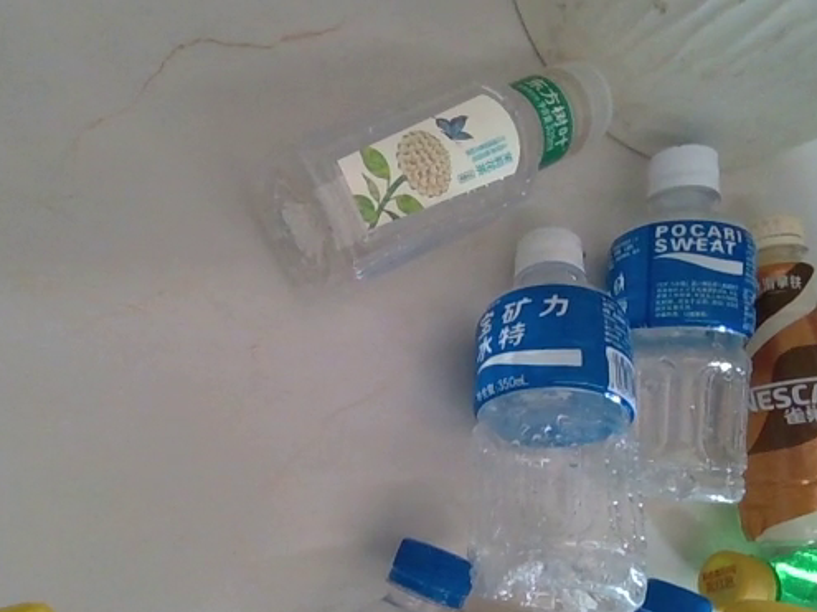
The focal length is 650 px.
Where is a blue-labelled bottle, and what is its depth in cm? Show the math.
Location: (682, 276)
Edges: (681, 145), (681, 499)
Apparent size = 499 - 145 = 354 px
Physical size ≈ 15.9 cm
Depth = focal length * physical size / apparent size = 650 * 15.9 / 354 = 29.2 cm
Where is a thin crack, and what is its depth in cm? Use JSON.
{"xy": [322, 32], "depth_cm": 28.9}
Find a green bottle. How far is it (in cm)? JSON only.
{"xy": [814, 578], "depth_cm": 29.7}
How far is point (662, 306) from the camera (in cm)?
27.5
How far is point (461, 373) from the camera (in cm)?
29.9
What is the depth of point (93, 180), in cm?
25.6
